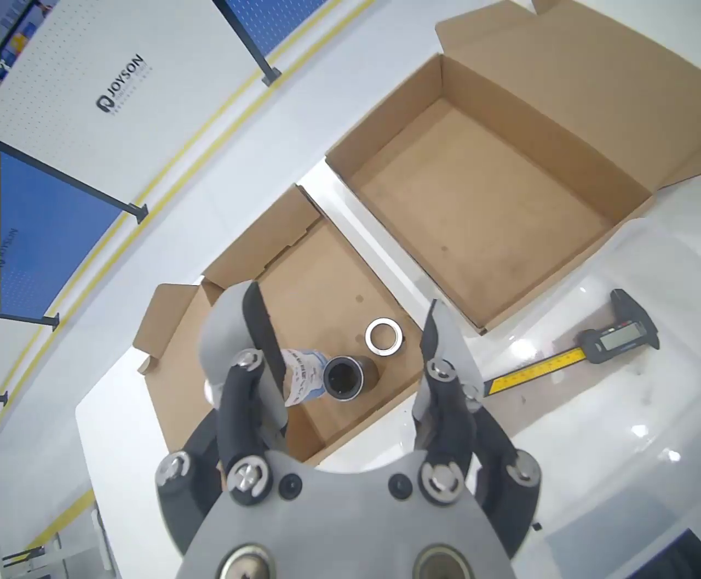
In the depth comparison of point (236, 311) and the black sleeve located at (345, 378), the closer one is point (236, 311).
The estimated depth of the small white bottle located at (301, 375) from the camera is 28.2 cm.
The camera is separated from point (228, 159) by 180.4 cm.
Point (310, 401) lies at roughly 37.8 cm from the camera.
